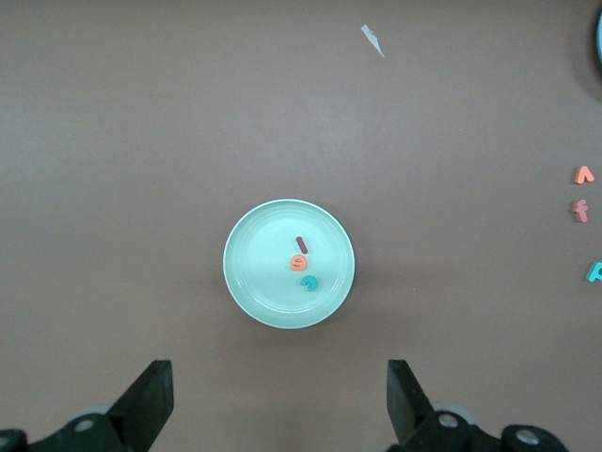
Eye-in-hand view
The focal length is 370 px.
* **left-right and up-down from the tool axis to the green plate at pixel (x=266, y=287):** 0.05 metres left, 0.06 metres down
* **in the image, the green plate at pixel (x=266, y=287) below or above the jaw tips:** above
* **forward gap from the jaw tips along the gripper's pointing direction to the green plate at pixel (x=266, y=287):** 0.40 metres
